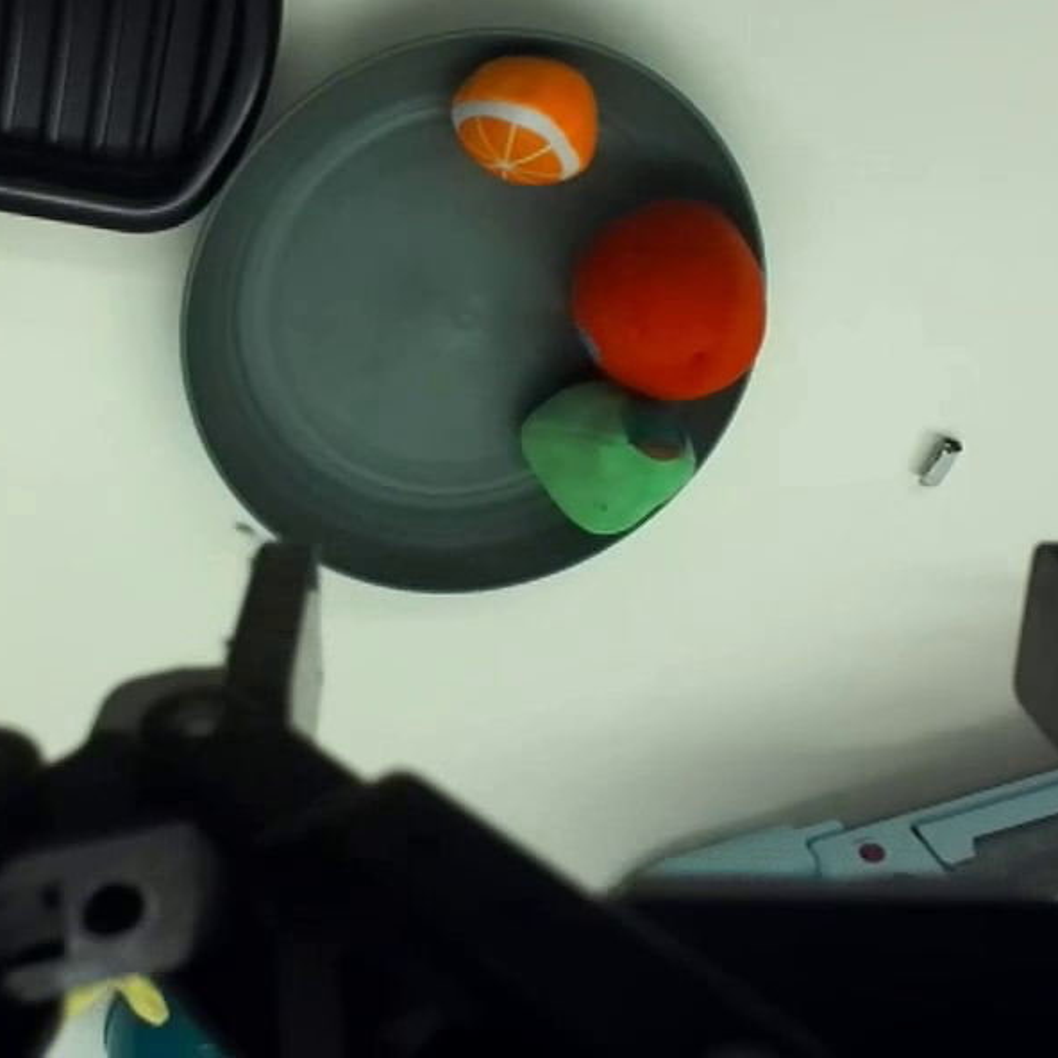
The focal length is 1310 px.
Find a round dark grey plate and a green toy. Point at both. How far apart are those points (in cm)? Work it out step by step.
Round dark grey plate: pixel (370, 308), depth ≈ 55.8 cm
Green toy: pixel (594, 458), depth ≈ 54.3 cm
Gap across the image ≈ 11.3 cm
Depth gap = 55.8 − 54.3 = 1.5 cm
Straight-line distance = √(gap across the image² + depth gap²) = √(11.3² + 1.5²) = 11.4 cm
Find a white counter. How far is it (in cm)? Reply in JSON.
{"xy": [13, 538], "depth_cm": 57.9}
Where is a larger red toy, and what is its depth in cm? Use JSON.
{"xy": [669, 297], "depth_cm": 51.0}
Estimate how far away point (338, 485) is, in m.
0.585
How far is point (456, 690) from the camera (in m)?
0.664
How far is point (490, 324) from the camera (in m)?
0.572
